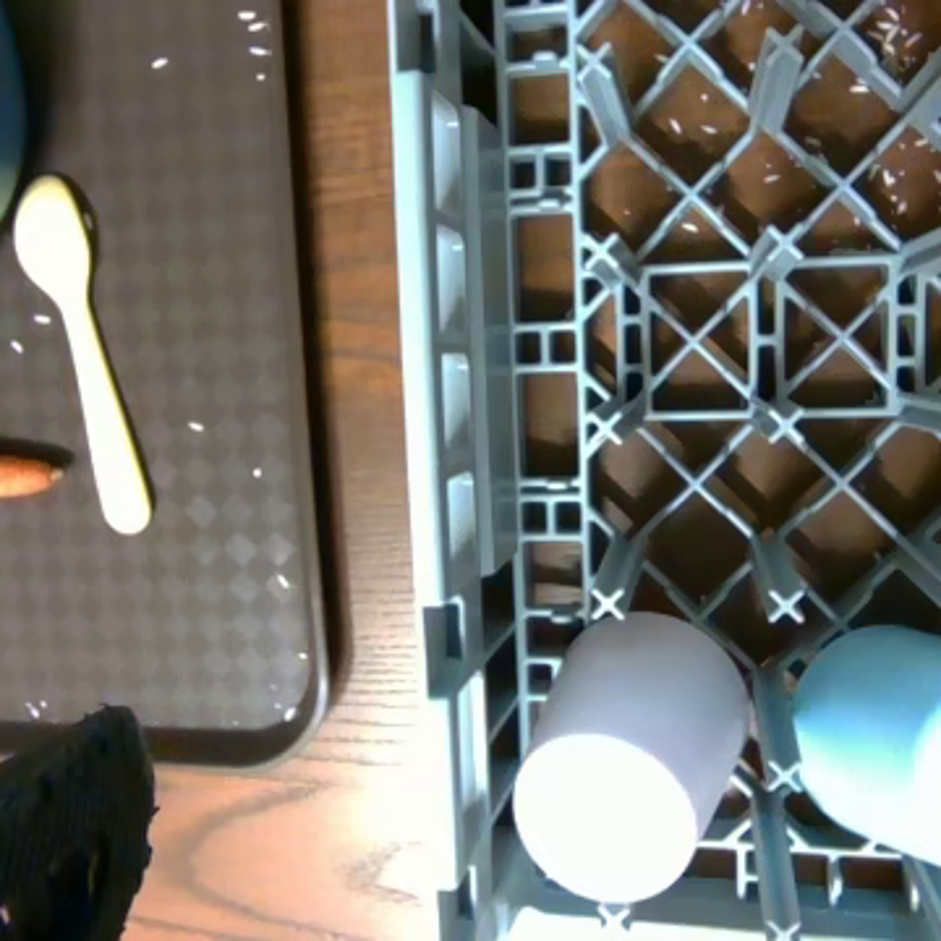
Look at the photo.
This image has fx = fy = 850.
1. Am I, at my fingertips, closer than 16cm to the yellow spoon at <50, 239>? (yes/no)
no
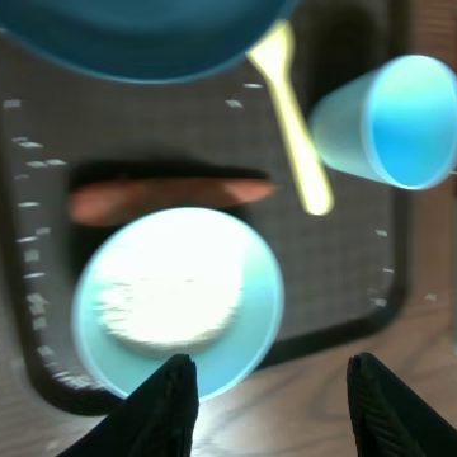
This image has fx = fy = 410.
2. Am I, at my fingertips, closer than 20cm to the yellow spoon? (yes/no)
no
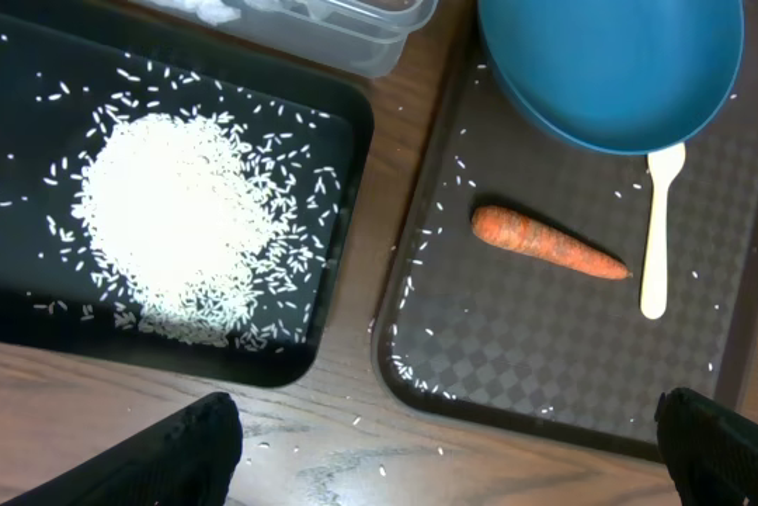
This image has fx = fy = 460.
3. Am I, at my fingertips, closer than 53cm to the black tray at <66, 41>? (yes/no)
yes
